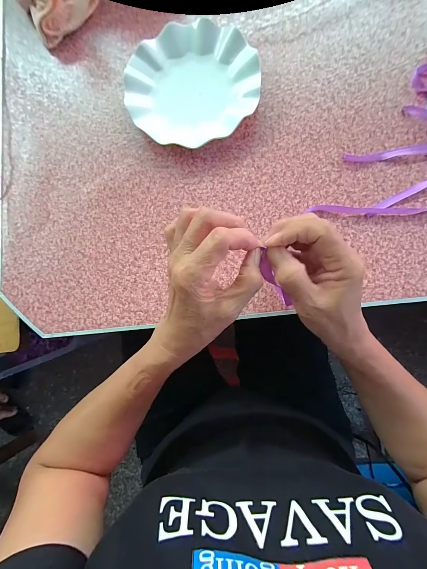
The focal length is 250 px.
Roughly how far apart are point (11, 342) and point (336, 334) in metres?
0.443

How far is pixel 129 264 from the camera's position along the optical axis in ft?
1.125

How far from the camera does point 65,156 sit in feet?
1.216

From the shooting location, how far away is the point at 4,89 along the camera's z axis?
386 millimetres

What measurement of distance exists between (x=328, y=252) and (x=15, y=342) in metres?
0.445

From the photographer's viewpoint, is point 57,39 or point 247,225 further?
point 57,39

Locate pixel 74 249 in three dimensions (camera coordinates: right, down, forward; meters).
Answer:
(-0.196, -0.049, 0.351)

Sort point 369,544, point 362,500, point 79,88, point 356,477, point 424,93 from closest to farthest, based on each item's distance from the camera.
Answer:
point 369,544 < point 362,500 < point 356,477 < point 424,93 < point 79,88

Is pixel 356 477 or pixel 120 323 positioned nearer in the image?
pixel 356 477

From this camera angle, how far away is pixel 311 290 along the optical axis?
20.9 centimetres

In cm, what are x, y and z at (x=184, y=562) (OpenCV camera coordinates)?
(-1.8, 17.6, 15.9)

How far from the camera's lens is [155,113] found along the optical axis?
35.0 cm

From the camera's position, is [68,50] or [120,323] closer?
[120,323]

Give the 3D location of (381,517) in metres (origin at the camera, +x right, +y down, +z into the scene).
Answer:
(0.119, 0.165, 0.177)

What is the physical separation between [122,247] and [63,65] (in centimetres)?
30.9

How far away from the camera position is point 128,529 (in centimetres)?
18.3

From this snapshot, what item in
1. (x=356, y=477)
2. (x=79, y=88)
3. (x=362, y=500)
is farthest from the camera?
(x=79, y=88)

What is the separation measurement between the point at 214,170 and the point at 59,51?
317mm

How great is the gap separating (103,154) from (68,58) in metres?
0.174

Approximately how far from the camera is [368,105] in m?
0.339

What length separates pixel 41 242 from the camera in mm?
357

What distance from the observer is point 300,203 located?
1.086 ft

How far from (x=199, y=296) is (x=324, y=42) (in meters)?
0.419
